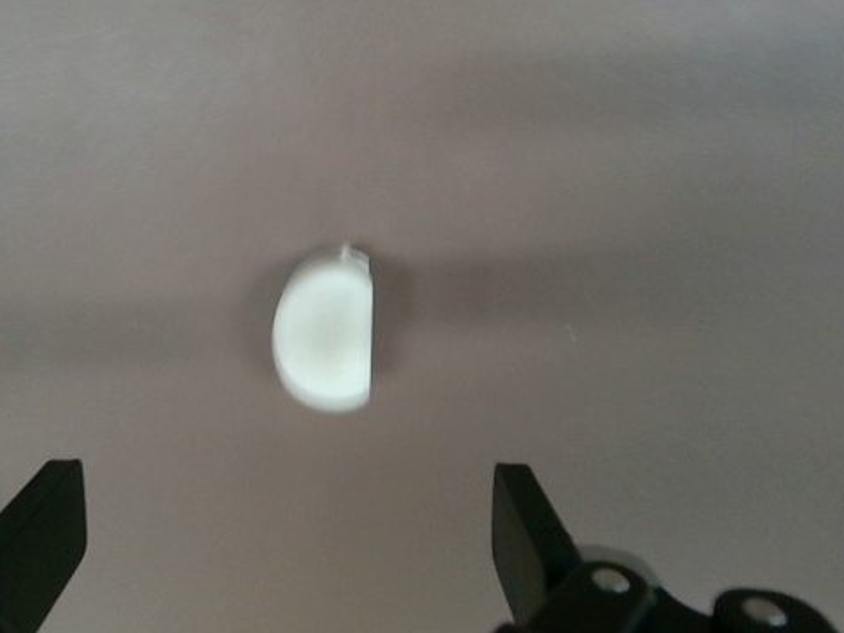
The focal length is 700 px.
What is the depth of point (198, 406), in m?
0.338
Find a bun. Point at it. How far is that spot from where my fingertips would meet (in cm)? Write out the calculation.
Where the fingertips would meet: pixel (288, 503), depth ≈ 16.4 cm
Bun: pixel (323, 334), depth ≈ 30.2 cm
Ahead = object depth - fingertip depth = 30.2 - 16.4 = 13.8 cm
Right of the fingertips ≈ 0.7 cm
Down from the fingertips ≈ -2.2 cm
Straight-line distance = sqrt(ahead^2 + right^2 + down^2) = sqrt(13.8^2 + 0.7^2 + (-2.2)^2) = 14.0 cm
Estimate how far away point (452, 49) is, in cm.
29.7
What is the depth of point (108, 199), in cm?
31.6
